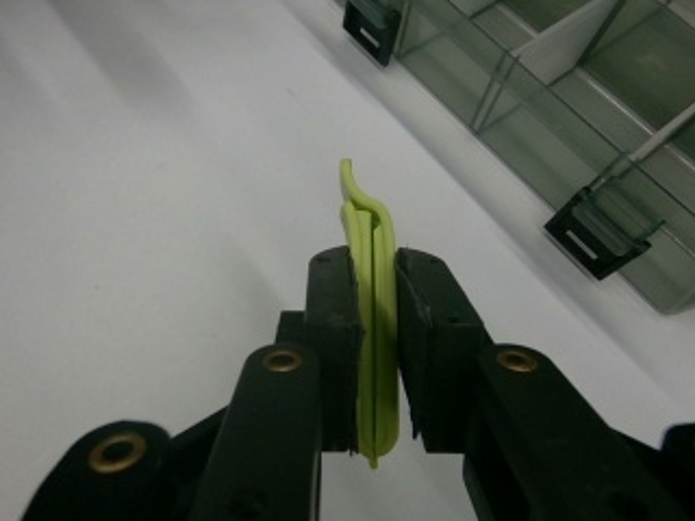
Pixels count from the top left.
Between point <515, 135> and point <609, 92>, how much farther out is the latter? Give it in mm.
33 millimetres.
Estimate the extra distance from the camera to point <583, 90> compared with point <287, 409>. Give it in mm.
143 millimetres.
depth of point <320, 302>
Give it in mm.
79 millimetres.
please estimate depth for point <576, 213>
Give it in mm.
155 millimetres.
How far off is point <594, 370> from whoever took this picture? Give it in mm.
158 millimetres.
